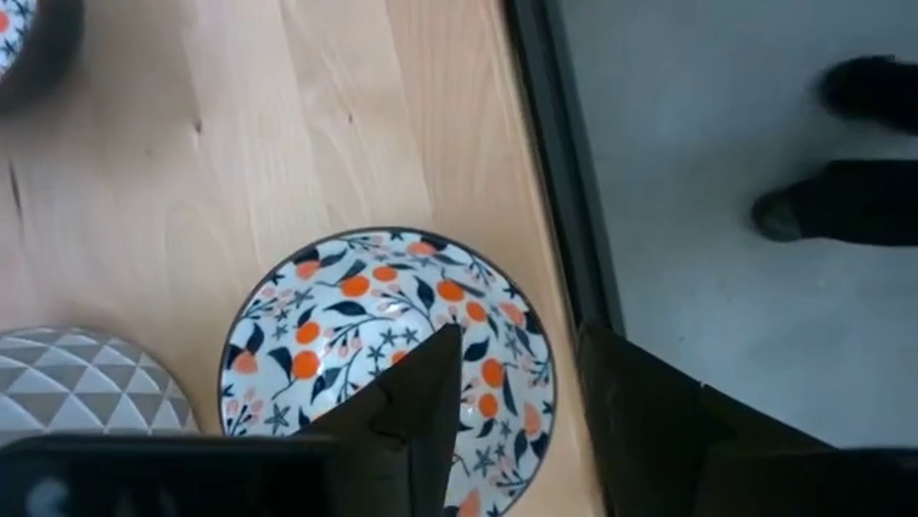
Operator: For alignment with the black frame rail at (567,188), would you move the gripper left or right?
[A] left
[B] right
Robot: [B]
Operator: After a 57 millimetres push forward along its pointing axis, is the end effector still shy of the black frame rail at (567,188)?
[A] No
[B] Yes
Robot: [B]
